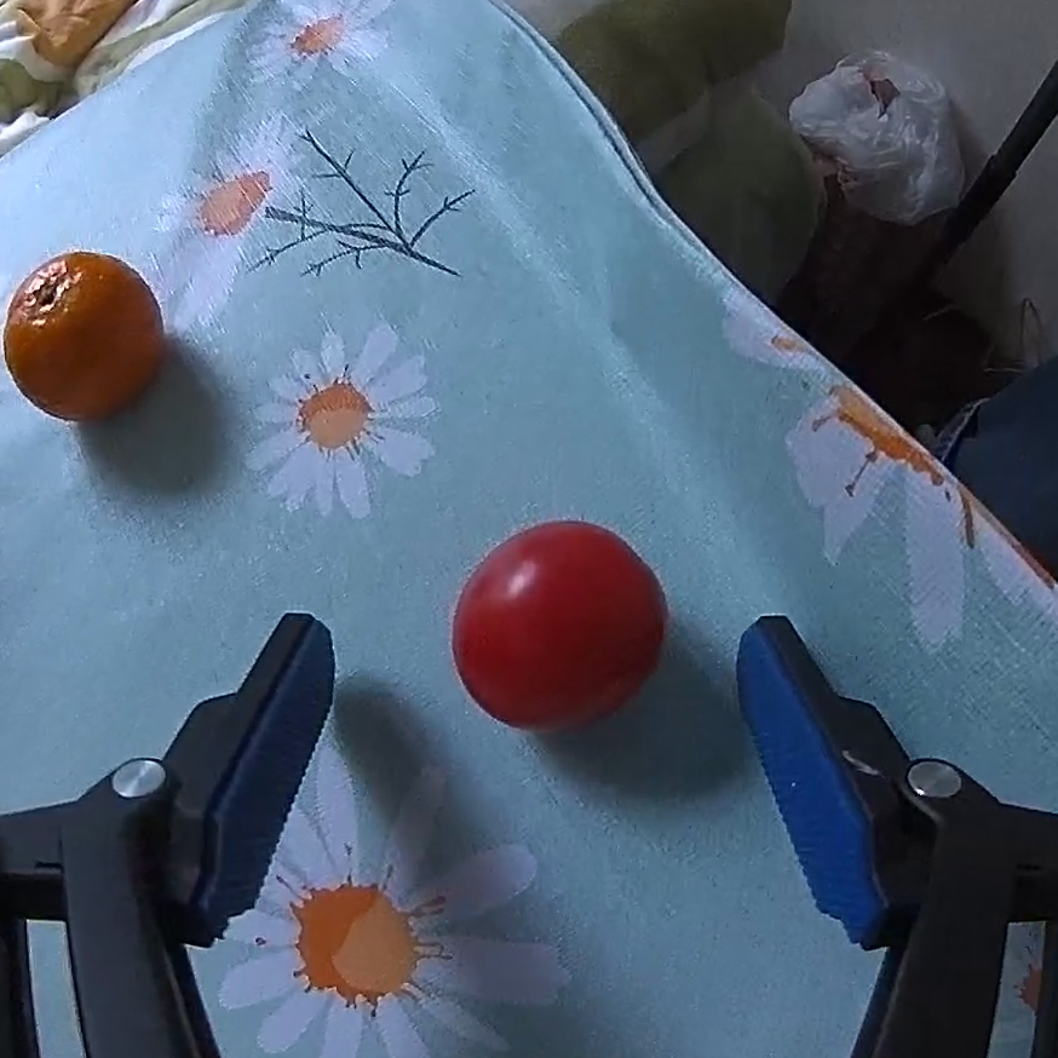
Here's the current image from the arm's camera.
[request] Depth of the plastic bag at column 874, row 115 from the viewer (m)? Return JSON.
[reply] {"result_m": 0.527}
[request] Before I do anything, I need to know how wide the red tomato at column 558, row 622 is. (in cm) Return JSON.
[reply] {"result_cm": 3.2}
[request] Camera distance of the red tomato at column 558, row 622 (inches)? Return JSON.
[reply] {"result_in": 4.0}
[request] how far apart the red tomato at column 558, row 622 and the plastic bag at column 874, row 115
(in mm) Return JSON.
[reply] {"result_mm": 590}
